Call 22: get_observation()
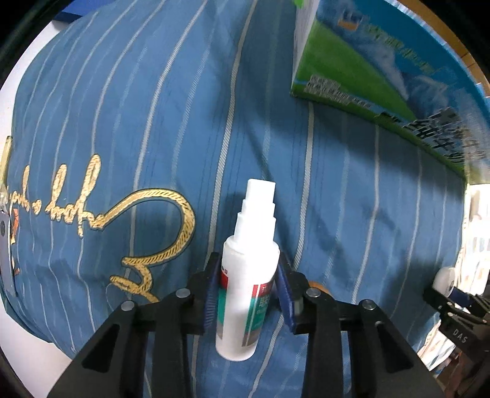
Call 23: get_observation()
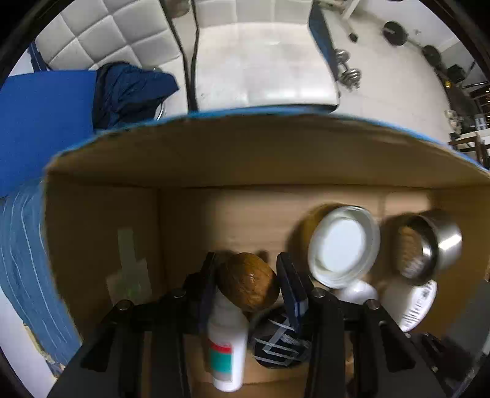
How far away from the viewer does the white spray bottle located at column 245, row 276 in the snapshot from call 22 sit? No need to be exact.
86 mm
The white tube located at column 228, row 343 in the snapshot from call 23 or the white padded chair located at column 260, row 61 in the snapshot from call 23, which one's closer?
the white tube
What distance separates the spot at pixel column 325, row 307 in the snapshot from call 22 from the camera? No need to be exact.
65 mm
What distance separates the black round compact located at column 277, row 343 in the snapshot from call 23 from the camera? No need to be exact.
116 mm
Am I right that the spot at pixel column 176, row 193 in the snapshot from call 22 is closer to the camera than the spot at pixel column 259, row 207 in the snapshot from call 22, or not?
no
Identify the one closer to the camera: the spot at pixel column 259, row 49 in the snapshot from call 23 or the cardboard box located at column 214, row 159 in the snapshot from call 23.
the cardboard box located at column 214, row 159 in the snapshot from call 23
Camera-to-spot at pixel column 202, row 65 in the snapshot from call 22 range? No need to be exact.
106 mm
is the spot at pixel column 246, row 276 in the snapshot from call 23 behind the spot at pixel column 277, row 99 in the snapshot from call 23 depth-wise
no
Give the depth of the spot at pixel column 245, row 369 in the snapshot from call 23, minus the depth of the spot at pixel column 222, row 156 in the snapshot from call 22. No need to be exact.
40 mm
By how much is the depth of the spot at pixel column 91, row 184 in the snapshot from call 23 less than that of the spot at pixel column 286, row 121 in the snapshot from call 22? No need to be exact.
48 mm
